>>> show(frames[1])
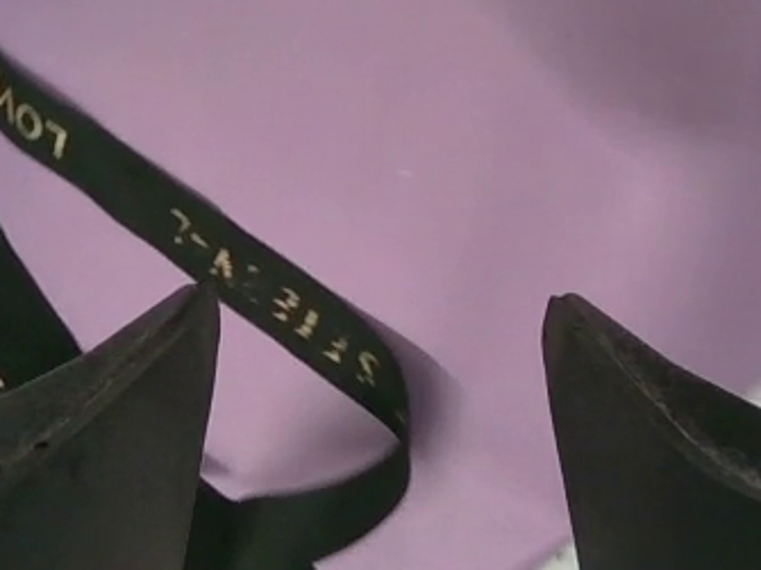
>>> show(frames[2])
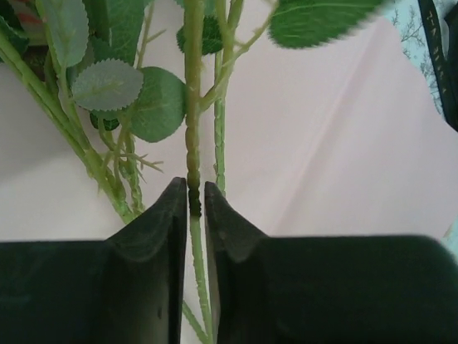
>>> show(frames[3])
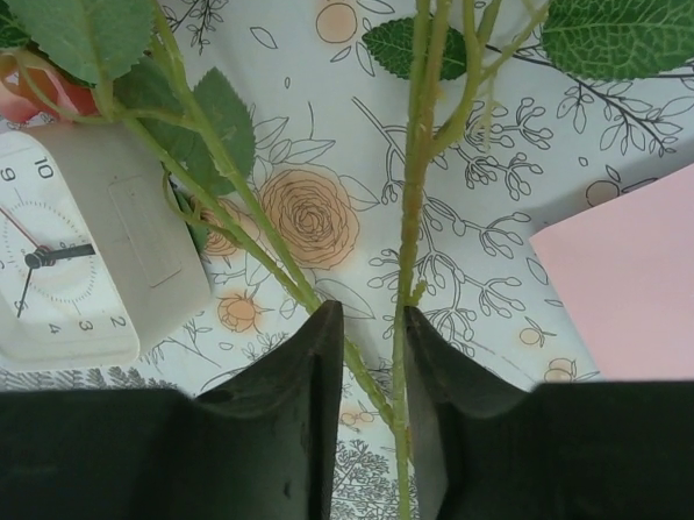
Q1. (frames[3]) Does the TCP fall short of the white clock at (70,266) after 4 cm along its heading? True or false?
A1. false

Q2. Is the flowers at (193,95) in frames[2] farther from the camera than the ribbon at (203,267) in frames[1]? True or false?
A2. false

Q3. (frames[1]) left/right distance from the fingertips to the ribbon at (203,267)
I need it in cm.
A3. left: 5

